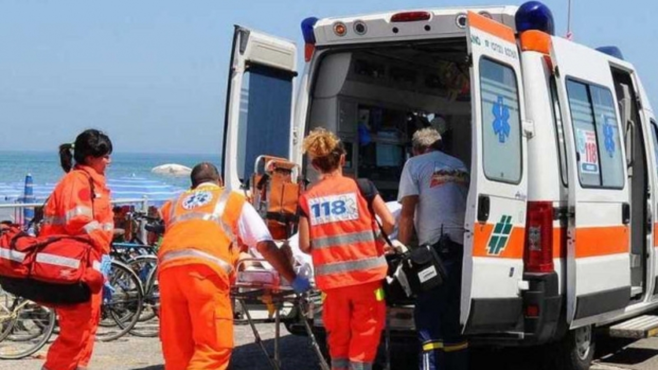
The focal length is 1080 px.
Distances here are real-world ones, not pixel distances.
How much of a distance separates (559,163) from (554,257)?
0.61 m

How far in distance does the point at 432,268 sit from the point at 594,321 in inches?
62.0

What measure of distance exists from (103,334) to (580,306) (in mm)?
4934

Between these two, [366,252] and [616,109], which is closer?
[366,252]

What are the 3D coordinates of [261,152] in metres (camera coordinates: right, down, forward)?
(-0.49, -0.23, 7.81)

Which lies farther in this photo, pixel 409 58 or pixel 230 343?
pixel 409 58

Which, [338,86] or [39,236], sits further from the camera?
[338,86]

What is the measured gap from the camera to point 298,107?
8102 mm

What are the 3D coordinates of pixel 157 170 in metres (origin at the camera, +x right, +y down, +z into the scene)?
(-6.04, -0.51, 38.09)

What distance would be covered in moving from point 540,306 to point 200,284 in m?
2.29

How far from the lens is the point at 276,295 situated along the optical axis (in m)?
6.45

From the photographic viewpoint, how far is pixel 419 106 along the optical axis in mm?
9898

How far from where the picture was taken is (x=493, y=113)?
21.3 feet

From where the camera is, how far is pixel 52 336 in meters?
9.73

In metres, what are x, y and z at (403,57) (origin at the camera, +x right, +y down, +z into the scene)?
(0.63, -1.08, 9.16)

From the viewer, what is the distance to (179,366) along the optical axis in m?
5.76

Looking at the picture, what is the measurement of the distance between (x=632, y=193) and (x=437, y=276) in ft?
9.31

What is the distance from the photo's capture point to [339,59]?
816cm

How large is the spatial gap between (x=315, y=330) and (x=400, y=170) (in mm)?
2535

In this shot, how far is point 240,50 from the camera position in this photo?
7523 millimetres

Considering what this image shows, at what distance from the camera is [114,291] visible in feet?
33.7

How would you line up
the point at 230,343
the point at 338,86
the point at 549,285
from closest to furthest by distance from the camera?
the point at 230,343, the point at 549,285, the point at 338,86

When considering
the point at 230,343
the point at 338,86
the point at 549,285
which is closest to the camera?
the point at 230,343
